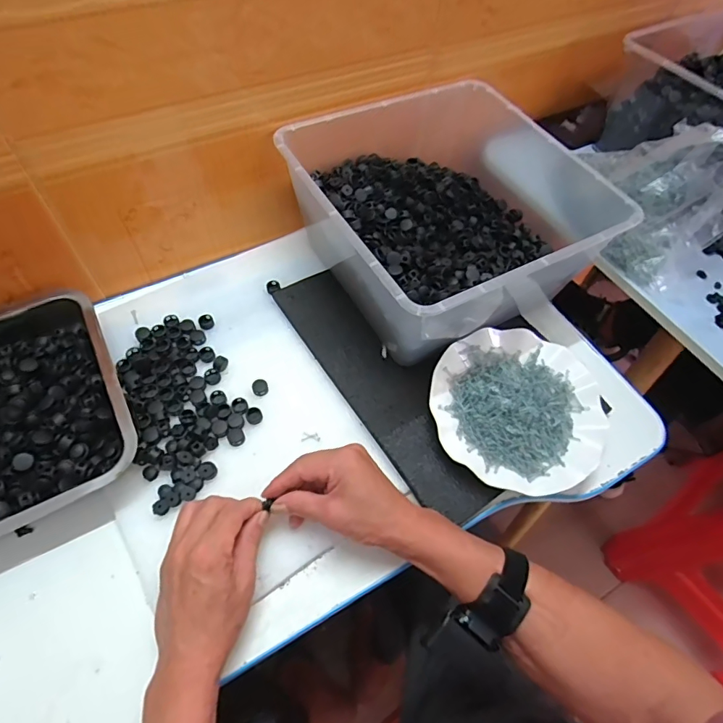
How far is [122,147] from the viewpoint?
1.511ft

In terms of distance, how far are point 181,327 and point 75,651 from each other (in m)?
0.325

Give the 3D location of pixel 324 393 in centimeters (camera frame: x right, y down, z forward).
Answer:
(-4.1, 3.5, 51.9)

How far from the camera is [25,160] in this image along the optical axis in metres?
0.424

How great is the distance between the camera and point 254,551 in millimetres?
403

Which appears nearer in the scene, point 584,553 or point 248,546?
point 248,546

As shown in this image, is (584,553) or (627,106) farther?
(584,553)

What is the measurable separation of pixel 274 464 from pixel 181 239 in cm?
29.9

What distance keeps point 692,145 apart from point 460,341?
344 millimetres

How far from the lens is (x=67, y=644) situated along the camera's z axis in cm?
39.3

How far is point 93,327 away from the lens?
493 mm

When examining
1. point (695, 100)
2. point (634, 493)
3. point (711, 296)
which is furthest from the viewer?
point (634, 493)

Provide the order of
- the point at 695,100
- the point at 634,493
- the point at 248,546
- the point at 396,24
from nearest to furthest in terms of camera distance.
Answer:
1. the point at 248,546
2. the point at 396,24
3. the point at 695,100
4. the point at 634,493

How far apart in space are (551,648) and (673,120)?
2.139 feet

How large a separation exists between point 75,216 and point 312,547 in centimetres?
41.6

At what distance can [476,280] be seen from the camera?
1.652 feet

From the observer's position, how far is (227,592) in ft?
1.193

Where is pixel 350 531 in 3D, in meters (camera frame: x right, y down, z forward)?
(-0.009, 0.144, 0.394)

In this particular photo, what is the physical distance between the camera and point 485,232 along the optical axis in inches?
24.37

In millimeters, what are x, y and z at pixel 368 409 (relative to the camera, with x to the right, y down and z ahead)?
(7, 52, 505)

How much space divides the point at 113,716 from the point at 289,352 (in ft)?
1.179

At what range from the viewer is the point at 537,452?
472 millimetres

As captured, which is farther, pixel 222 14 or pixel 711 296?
pixel 711 296
